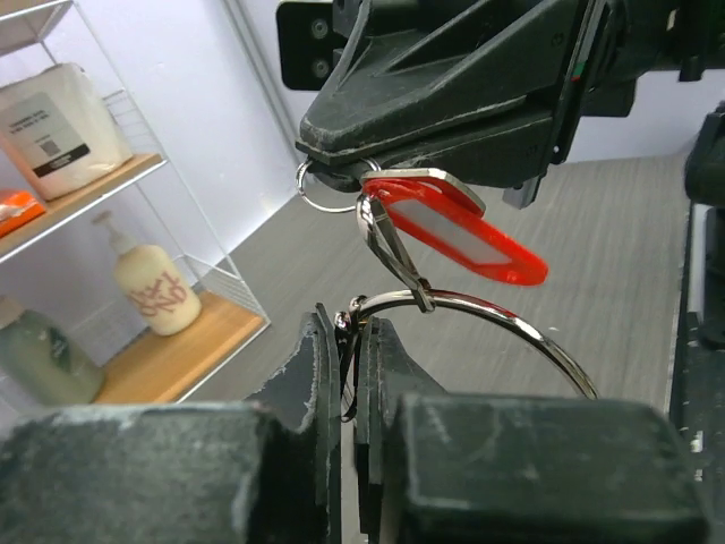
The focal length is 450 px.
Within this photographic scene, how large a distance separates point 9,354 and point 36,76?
306 mm

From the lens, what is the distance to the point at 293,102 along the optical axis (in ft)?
2.987

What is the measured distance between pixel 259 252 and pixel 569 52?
71.6 cm

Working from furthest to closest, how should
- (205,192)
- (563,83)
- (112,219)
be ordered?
1. (205,192)
2. (112,219)
3. (563,83)

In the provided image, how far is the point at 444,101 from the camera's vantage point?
0.333ft

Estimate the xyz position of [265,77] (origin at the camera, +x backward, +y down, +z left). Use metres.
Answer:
(-0.889, -0.395, 0.197)

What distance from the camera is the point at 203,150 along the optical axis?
2.656ft

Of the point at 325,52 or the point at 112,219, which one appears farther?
the point at 112,219

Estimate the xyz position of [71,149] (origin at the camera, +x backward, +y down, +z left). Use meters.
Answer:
(-0.454, -0.129, 0.301)

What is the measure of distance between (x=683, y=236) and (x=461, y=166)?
1.532 feet

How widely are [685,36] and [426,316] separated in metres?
0.345

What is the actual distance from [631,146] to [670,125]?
51 millimetres

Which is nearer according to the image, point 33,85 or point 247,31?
point 33,85

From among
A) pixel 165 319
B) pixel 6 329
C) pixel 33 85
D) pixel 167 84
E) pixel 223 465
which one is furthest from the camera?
pixel 167 84

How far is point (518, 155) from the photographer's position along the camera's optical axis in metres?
0.131

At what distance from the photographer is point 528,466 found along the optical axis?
3.2 centimetres

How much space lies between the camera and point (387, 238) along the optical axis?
9.4 cm

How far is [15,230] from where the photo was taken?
413 mm

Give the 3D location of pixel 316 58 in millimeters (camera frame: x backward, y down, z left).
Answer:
(-216, -106, 23)

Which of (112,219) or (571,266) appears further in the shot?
(112,219)

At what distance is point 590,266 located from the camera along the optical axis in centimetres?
47.5

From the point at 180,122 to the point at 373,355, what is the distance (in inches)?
31.23

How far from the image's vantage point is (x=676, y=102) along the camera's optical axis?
1.917 feet
